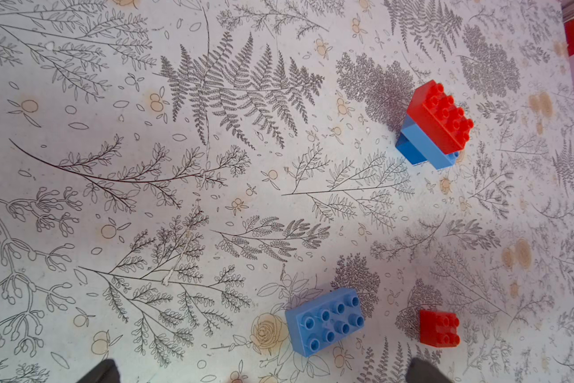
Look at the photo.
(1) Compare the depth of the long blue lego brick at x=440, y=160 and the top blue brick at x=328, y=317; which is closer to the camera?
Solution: The top blue brick
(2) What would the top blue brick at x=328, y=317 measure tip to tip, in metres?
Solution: 0.067 m
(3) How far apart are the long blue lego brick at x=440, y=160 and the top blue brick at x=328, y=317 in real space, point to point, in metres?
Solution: 0.199 m
